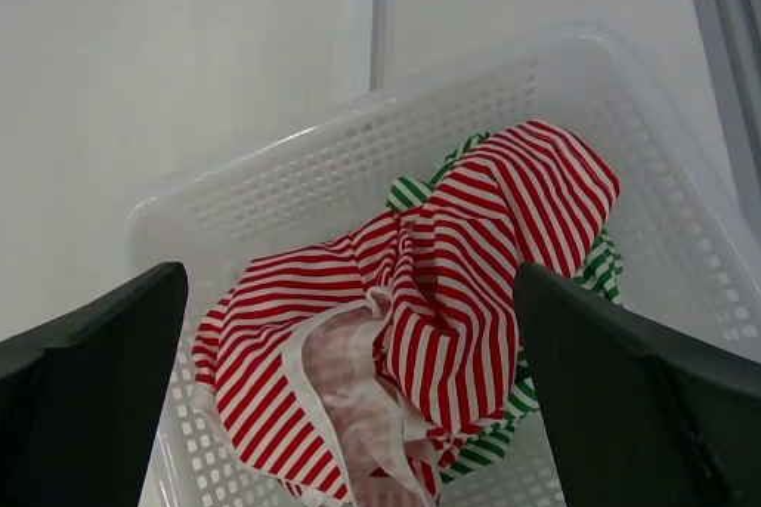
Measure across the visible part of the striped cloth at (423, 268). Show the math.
True size: about 26.3 cm
Edges: (278, 476), (525, 123)
Size in pixels = sqrt((525 - 278)^2 + (476 - 123)^2) = 431 px
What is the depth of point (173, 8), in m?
0.518
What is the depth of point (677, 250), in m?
0.352
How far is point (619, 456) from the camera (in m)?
0.092
